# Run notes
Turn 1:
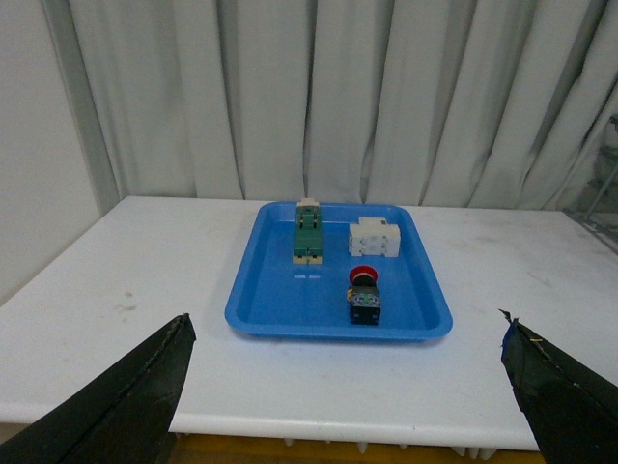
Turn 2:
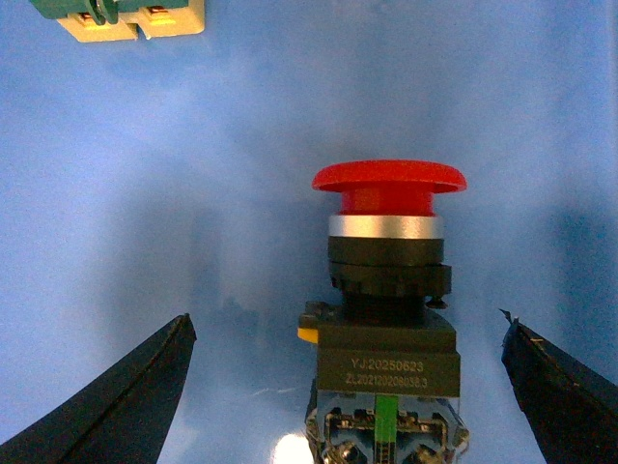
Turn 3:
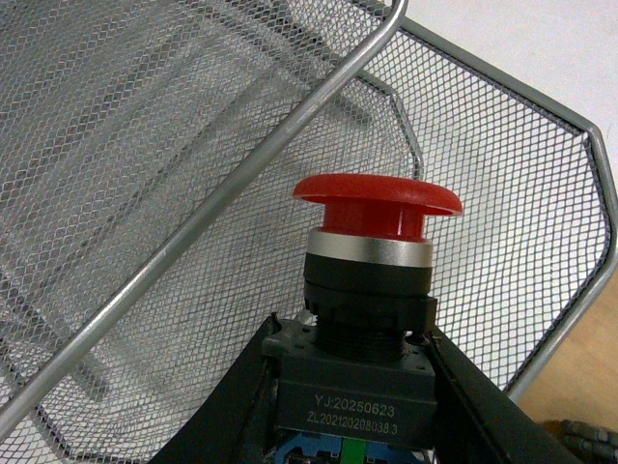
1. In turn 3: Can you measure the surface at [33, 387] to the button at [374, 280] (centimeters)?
~10.5 centimeters
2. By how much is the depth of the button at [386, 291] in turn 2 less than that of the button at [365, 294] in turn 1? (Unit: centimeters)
38.0 centimeters
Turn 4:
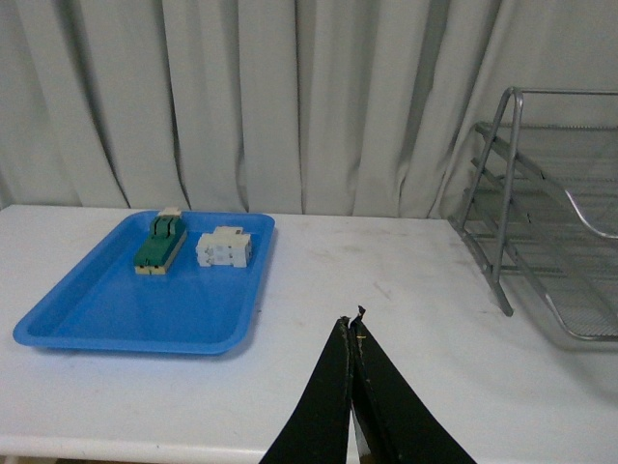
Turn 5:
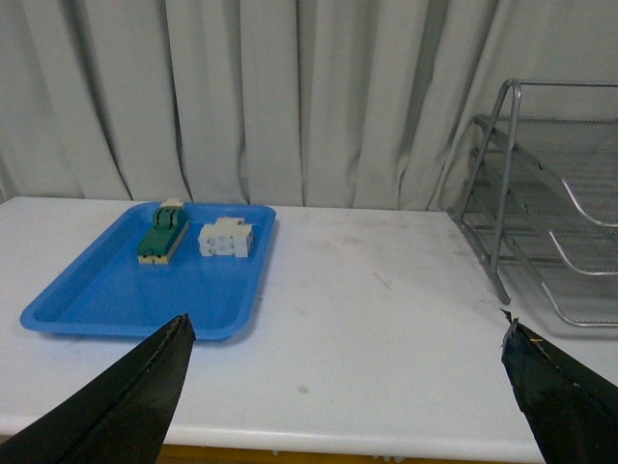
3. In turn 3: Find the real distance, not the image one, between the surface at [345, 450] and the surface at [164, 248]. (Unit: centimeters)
~7.5 centimeters
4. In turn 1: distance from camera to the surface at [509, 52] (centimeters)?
~58.7 centimeters
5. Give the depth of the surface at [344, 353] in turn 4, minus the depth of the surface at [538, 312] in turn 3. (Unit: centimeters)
-5.9 centimeters
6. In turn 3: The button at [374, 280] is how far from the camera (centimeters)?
~7.6 centimeters
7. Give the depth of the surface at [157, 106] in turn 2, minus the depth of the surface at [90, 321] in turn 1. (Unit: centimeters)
-34.1 centimeters
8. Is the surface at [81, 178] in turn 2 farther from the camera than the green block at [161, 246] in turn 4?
nope
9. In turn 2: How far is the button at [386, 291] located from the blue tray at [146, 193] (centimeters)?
~8.7 centimeters
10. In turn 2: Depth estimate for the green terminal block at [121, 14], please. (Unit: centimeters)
~11.5 centimeters
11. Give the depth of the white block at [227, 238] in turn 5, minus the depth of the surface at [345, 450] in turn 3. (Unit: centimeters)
51.4 centimeters
